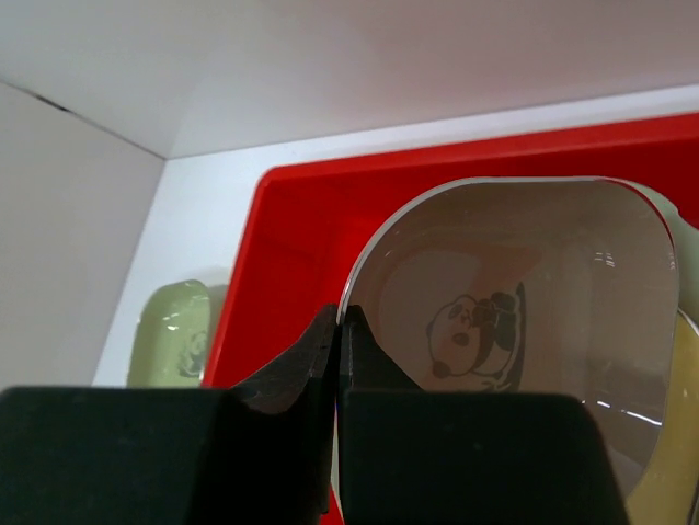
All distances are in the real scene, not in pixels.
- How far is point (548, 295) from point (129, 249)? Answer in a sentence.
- In the real scene, point (548, 295) and point (129, 249) are separated by 0.62 m, point to point.
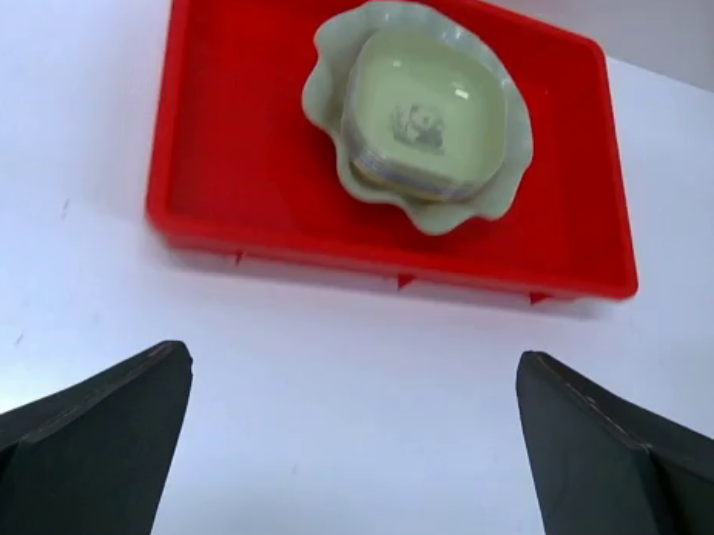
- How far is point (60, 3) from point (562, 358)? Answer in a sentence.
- In the real scene, point (60, 3) and point (562, 358) are separated by 0.55 m, point to point.
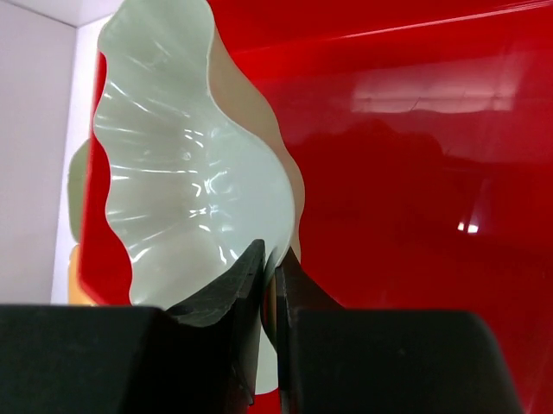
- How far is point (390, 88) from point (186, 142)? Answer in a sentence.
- In the real scene, point (390, 88) and point (186, 142) are separated by 0.14 m, point to point.
